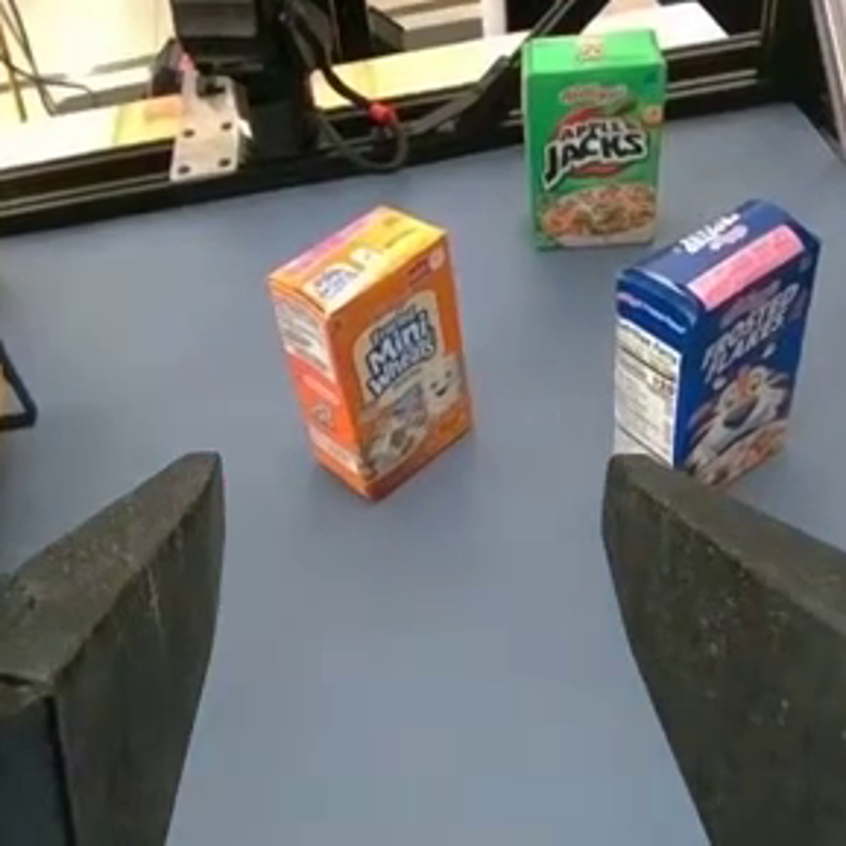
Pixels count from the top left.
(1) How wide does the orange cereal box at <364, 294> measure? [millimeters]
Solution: 81mm
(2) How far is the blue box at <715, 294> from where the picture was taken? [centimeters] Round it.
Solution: Somewhere near 35cm.
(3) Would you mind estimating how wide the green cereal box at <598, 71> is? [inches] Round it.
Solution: Maybe 3in.
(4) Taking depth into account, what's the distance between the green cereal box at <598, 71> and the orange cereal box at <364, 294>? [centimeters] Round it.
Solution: It's about 21cm.
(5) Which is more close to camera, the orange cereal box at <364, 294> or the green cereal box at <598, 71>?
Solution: The orange cereal box, by the look of it.
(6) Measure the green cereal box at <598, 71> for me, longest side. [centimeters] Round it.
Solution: 13cm.
